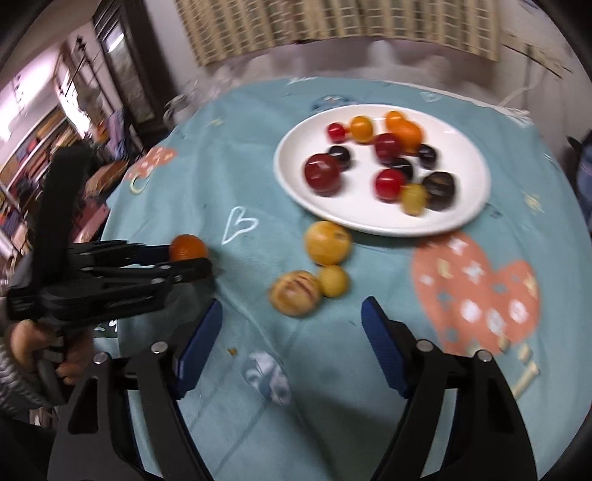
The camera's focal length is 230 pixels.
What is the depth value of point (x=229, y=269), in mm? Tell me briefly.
218 millimeters.
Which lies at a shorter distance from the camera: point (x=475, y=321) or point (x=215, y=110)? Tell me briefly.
Point (x=475, y=321), it seems.
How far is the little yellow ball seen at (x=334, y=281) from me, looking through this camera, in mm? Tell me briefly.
Estimated at 170 millimeters.
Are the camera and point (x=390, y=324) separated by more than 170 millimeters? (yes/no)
No.
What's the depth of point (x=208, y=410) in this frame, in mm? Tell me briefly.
Maybe 141 millimeters.
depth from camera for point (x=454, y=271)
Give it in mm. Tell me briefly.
161 millimeters.
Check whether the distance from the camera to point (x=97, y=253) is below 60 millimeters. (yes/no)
No.
